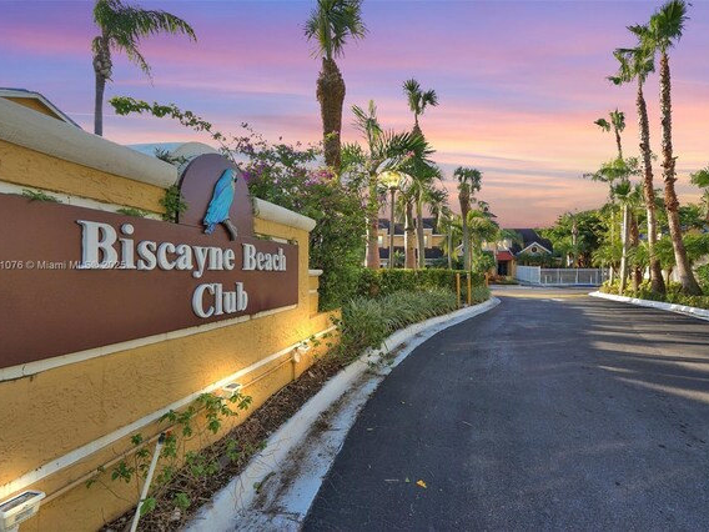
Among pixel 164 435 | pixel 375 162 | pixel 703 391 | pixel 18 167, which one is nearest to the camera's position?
pixel 18 167

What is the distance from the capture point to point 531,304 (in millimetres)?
22688

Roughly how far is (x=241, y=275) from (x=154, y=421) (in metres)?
1.81

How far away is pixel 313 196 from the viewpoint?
27.3 feet

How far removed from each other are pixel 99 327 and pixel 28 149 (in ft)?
3.52

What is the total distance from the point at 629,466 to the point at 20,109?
16.7 feet

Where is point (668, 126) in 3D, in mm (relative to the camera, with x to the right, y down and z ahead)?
(13994, -6203, 21445)

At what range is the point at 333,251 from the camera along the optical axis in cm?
842

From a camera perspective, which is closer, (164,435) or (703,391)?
(164,435)

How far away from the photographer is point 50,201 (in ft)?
8.78

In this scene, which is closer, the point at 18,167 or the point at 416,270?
the point at 18,167

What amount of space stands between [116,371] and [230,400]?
141 cm

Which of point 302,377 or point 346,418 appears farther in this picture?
point 302,377

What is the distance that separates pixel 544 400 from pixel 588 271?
50887mm

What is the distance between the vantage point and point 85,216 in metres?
2.91

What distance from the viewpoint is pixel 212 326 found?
4.38m

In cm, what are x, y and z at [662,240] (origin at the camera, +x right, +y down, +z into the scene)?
(1573, -131, 2461)

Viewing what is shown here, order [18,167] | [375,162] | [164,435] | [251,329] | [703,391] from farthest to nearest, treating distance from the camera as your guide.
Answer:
[375,162] > [703,391] > [251,329] > [164,435] > [18,167]

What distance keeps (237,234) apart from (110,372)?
2.09 metres

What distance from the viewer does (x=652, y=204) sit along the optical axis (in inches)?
975

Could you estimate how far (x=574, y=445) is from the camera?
468 cm

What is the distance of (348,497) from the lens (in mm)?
3777

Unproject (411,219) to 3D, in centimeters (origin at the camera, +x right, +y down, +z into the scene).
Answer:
(344, -283, 2941)
